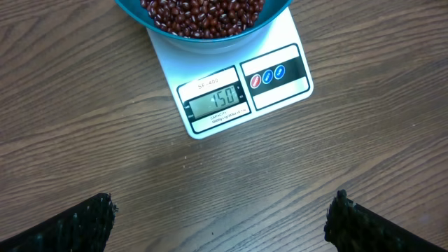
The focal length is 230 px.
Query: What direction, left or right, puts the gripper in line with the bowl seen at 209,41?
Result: left
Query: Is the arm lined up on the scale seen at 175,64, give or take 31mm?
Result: no
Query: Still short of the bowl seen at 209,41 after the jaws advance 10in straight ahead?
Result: no
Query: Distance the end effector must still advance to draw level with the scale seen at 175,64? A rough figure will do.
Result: 0.17m
